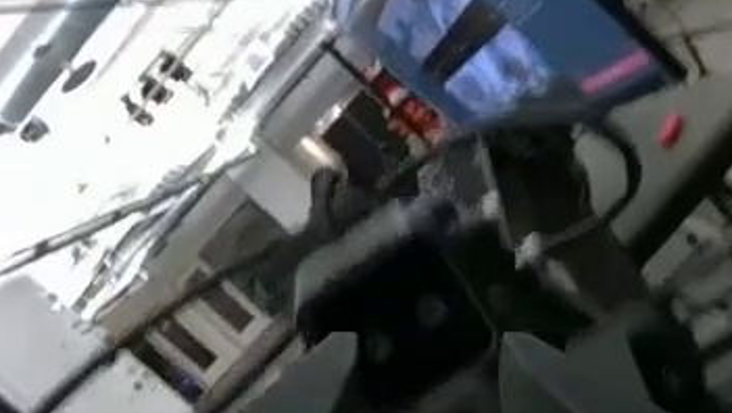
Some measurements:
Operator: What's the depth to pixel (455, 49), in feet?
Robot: 3.3 ft
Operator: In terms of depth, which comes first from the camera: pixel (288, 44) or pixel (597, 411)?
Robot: pixel (597, 411)
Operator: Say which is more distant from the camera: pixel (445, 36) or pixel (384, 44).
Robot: pixel (384, 44)
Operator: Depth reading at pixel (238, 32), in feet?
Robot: 15.5 ft
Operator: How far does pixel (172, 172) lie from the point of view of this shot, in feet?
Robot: 15.5 ft
